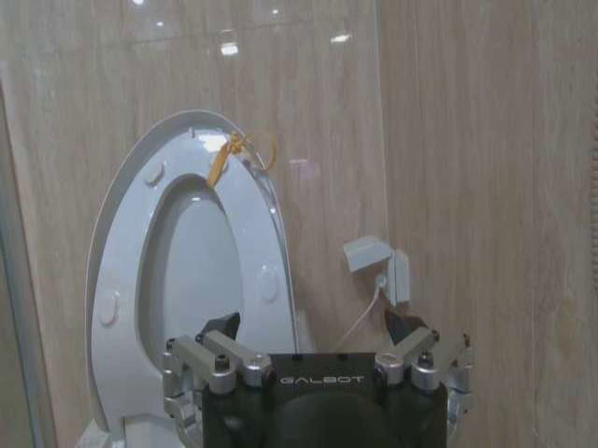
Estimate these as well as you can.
distance camera to the surface at <552, 71> - 340 mm
the surface at <519, 199> or the surface at <112, 244> farther away - the surface at <112, 244>
est. distance the surface at <112, 244> to the surface at <552, 71> - 712 mm
range to the surface at <64, 334> - 877 mm
camera distance difference the surface at <36, 364> vs the surface at <537, 113> - 513 mm
camera range to the surface at <120, 223> - 590 mm
distance the surface at <64, 334> to the surface at <519, 199> - 1128 mm
